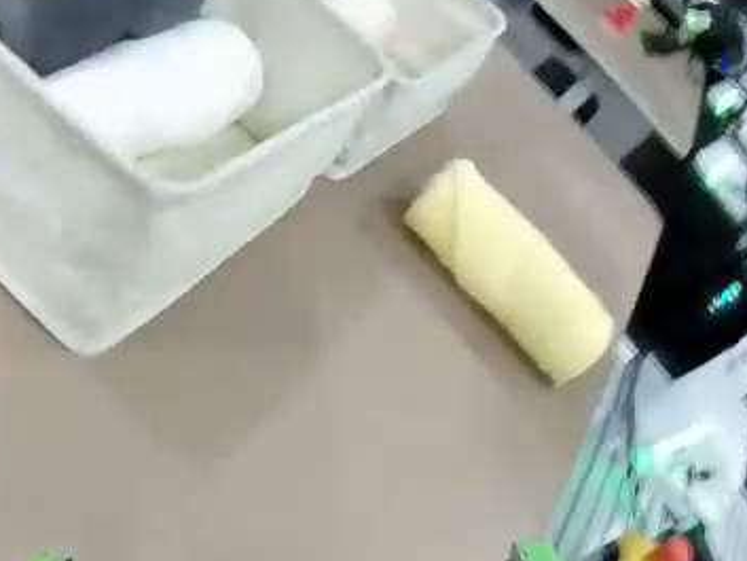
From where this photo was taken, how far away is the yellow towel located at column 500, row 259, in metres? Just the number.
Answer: 0.630
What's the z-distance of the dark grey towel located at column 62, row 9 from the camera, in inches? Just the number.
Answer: 16.7
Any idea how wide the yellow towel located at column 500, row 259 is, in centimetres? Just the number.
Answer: 8.2
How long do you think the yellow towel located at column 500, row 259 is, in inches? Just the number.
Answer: 8.2
